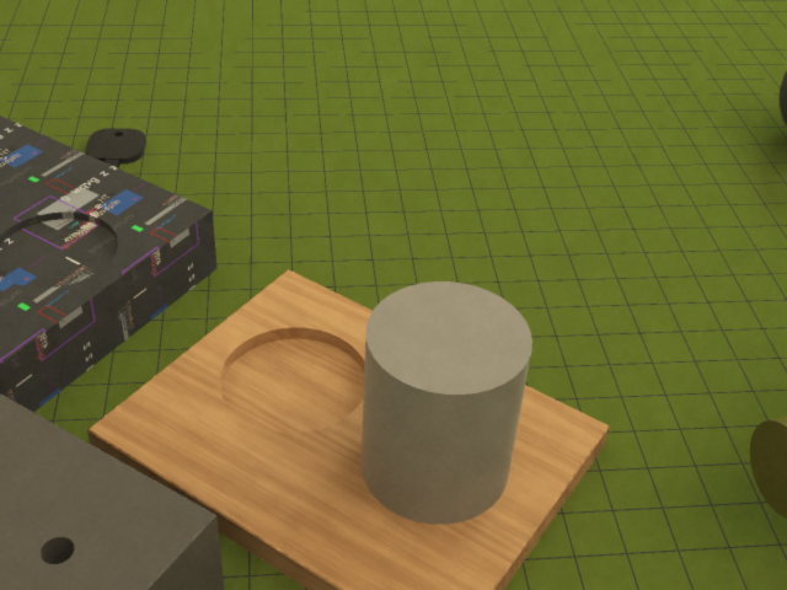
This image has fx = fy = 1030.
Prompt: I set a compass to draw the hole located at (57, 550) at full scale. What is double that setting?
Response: 0.8 cm.

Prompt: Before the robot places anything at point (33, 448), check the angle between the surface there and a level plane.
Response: 0°.

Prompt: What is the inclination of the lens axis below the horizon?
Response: 40°.

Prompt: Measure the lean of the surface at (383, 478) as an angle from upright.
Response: 0°.

